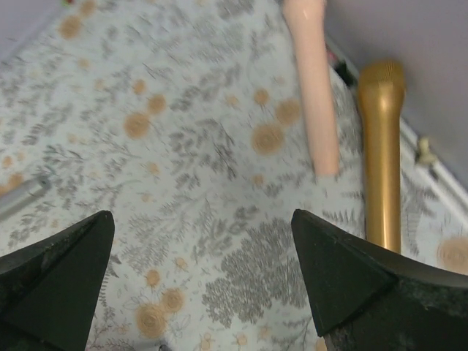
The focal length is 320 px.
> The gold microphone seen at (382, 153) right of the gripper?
yes
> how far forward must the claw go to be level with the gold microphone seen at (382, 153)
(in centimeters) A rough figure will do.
15 cm forward.
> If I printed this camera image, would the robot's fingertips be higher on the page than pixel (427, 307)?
Yes.
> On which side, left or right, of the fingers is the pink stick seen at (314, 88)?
Looks like right.
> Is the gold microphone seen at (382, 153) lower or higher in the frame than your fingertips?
The gold microphone seen at (382, 153) is higher in the frame.
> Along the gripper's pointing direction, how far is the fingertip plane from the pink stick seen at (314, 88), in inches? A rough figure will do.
9 in or so.
